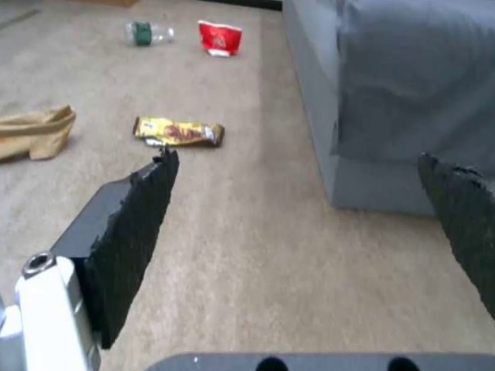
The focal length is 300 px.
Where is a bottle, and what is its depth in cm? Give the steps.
Pixel: (140, 33)
Opposite edges: (126, 34), (174, 34)
Size in pixels = 174 - 126 = 48 px
Actual size ≈ 17.3 cm
Depth = focal length × actual size / size in pixels = 300 × 17.3 / 48 = 108.1 cm
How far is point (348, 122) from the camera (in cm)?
45.5
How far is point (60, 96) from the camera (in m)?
0.78
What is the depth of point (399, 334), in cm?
42.0
